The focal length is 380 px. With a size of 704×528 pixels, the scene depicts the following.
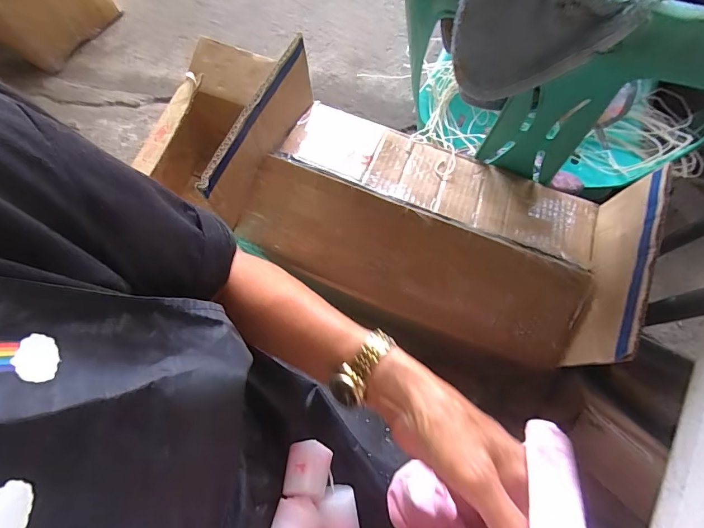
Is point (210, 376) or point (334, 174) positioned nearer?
point (210, 376)

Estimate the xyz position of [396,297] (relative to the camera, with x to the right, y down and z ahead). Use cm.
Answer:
(5.6, 4.2, 47.4)

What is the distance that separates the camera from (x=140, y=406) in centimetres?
16.0

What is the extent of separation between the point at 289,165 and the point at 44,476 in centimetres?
39.9

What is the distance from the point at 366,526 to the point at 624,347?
0.945 ft

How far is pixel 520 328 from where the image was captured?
0.449m

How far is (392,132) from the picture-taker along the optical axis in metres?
0.547

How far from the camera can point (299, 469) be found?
1.041 ft

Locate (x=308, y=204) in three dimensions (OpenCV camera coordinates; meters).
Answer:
(-0.054, -0.074, 0.470)

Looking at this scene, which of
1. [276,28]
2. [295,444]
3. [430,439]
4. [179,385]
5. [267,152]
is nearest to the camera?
[179,385]

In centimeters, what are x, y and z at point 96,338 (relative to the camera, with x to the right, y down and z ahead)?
(-10.8, 3.2, 16.1)

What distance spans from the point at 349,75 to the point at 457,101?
0.661 m

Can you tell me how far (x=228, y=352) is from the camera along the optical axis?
8.44 inches

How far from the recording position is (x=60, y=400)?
13.8 centimetres

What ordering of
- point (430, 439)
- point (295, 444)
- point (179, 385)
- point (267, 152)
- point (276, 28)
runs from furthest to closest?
point (276, 28), point (267, 152), point (295, 444), point (430, 439), point (179, 385)

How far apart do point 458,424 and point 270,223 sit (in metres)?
0.340

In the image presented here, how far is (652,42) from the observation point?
28.5 cm

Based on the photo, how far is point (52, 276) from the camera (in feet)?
0.494

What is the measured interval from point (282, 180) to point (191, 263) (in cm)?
25.5

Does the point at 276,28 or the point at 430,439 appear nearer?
the point at 430,439

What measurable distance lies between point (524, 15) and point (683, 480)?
314 millimetres

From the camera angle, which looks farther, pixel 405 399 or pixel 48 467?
pixel 405 399

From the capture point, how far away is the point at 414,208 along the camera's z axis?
1.556ft
